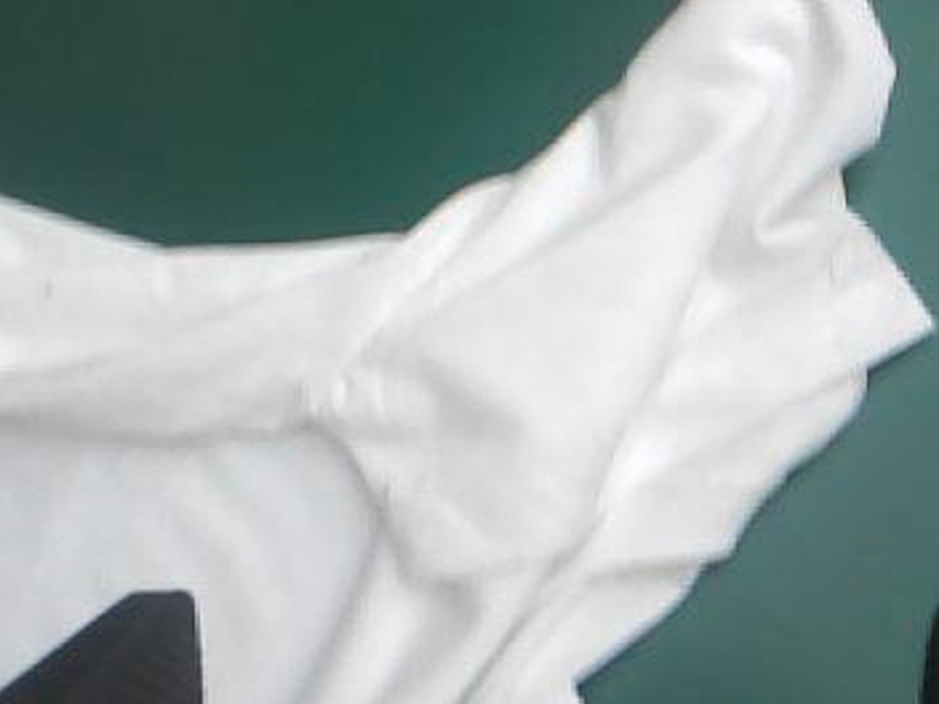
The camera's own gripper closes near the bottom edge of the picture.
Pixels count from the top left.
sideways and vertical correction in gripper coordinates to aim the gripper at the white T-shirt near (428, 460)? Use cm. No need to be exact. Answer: 4 cm left / 9 cm down.
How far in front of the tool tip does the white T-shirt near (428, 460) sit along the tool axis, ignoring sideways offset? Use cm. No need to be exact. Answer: 24 cm.
